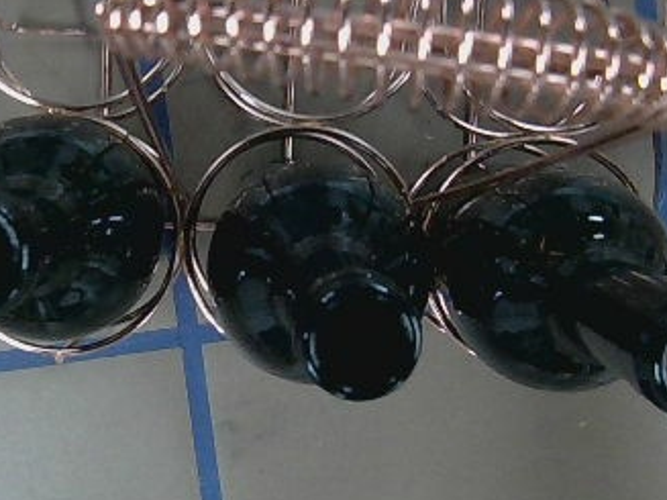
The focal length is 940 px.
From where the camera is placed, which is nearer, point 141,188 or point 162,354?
point 141,188

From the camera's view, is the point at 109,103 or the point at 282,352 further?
the point at 109,103

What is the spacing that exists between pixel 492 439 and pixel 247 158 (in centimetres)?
18.3

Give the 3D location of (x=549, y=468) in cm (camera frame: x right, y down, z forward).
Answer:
(10.7, 10.9, 47.5)

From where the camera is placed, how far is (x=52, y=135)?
280mm

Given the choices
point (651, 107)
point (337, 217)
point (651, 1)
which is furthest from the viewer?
point (651, 1)

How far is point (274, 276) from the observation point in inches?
10.91

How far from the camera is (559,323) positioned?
0.280 metres

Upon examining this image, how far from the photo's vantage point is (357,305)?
20.4 centimetres

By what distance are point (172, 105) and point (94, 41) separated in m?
0.046

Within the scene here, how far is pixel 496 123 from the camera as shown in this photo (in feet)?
1.509

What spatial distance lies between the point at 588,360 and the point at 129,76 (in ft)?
0.832

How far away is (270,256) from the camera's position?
0.282m

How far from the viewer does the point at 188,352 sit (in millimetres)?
452

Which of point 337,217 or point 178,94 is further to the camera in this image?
point 178,94

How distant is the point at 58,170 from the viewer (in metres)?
0.267

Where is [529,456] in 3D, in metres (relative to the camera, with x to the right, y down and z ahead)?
(0.097, 0.102, 0.473)

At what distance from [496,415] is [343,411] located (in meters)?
0.076

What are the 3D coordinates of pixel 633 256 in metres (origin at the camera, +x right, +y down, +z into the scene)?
(0.085, 0.002, 0.277)

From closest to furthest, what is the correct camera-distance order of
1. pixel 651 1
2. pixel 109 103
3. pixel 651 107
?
1. pixel 651 107
2. pixel 109 103
3. pixel 651 1

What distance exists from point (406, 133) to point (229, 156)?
86 mm

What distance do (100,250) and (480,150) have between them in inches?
9.08

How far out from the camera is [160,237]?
30.0 cm
